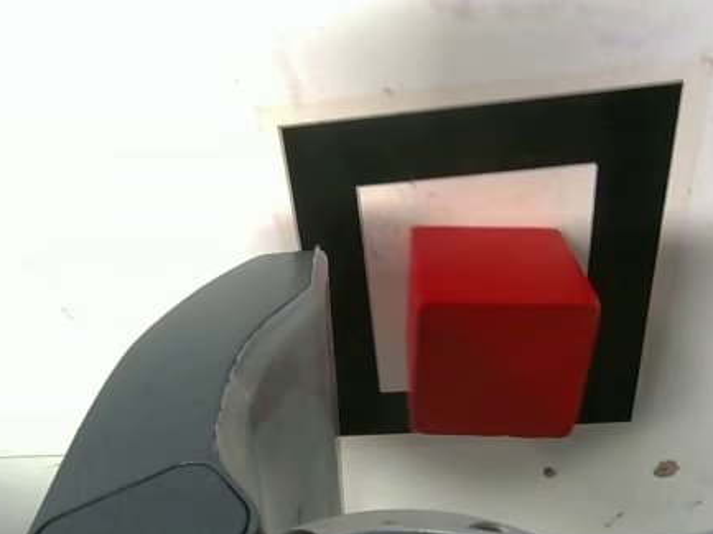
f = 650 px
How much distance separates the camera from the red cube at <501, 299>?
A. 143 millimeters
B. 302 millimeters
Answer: A
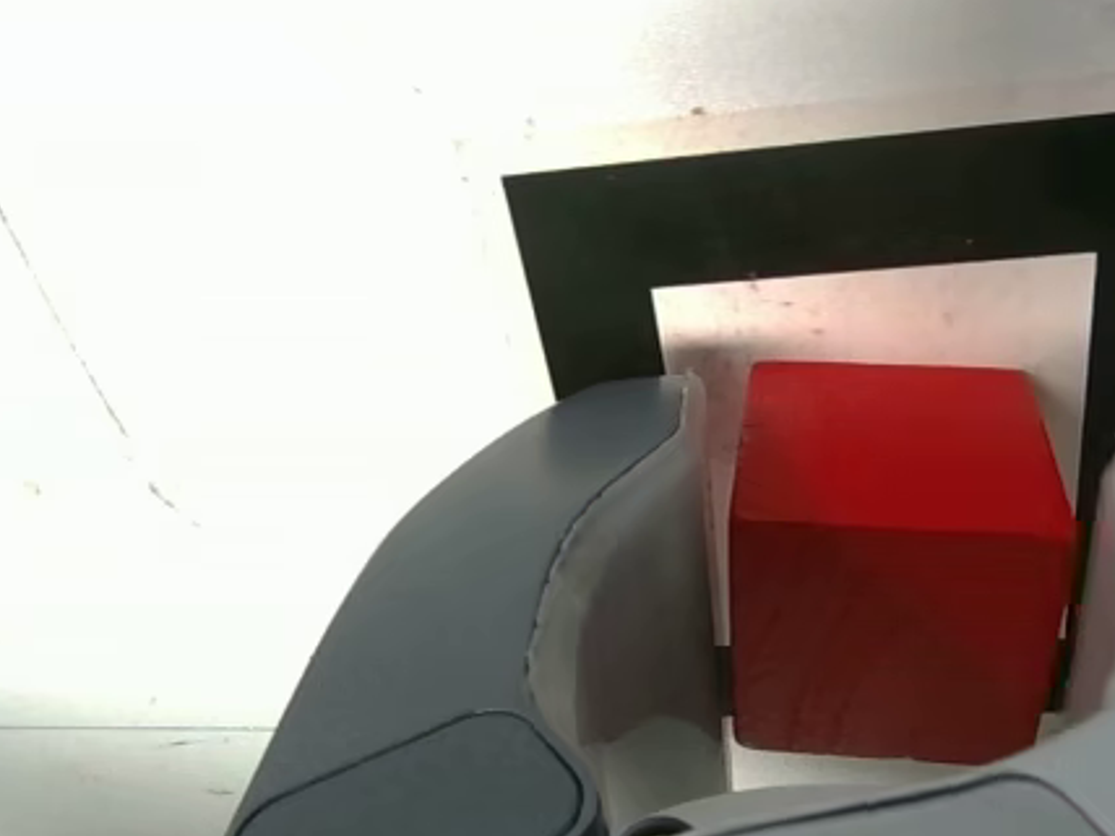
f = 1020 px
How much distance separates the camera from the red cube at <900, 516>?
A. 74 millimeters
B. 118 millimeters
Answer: B
